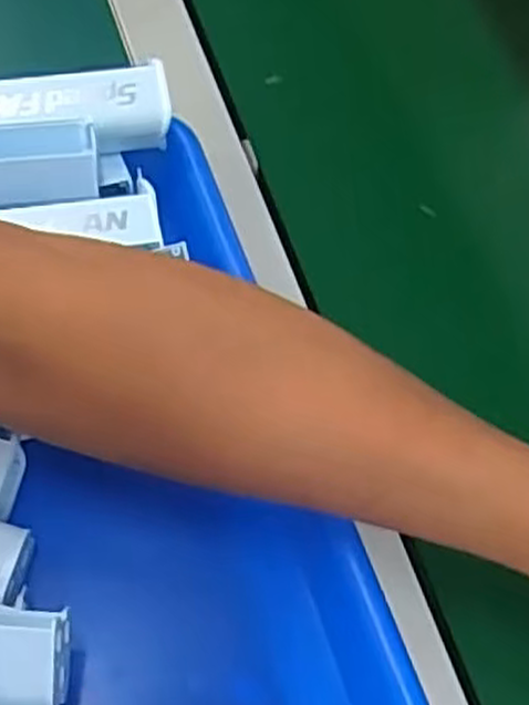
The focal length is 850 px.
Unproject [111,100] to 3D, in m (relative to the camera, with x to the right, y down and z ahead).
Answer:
(-0.072, -0.113, 0.401)

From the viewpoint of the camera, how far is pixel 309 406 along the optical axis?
27.5cm

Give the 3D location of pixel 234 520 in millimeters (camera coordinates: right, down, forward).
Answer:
(-13, 69, 336)

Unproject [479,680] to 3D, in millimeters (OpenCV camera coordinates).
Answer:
(105, 162, 418)

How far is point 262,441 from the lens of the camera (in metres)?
0.281

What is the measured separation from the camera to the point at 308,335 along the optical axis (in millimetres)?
279

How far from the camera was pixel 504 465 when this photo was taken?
28.3 cm

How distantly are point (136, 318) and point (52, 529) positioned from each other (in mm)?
121

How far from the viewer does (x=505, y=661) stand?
16.25 inches

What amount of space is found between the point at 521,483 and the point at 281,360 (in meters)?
0.088

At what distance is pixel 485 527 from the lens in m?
0.292

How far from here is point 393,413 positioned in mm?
278

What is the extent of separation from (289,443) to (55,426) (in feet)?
0.256

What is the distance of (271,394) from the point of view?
27.2 centimetres

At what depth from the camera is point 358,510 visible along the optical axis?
29.9 cm
